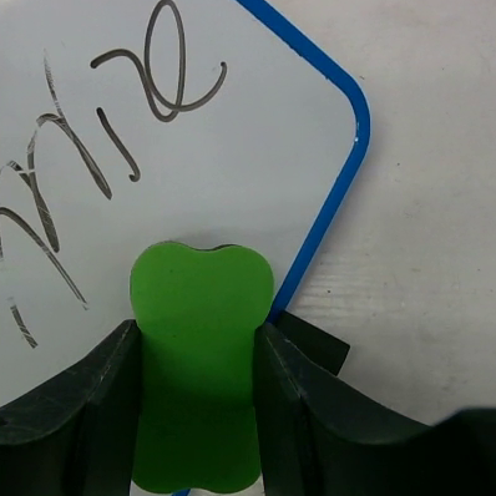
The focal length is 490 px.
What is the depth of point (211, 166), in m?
0.154
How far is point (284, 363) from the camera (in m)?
0.106
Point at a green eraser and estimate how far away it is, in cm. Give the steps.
Pixel: (198, 302)
Edges: (202, 251), (202, 487)
Size in the image = 487 - 251 = 236 px
True size ≈ 6.6 cm
Distance = focal length · true size / size in the image = 490 · 6.6 / 236 = 13.7 cm
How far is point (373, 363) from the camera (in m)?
0.180
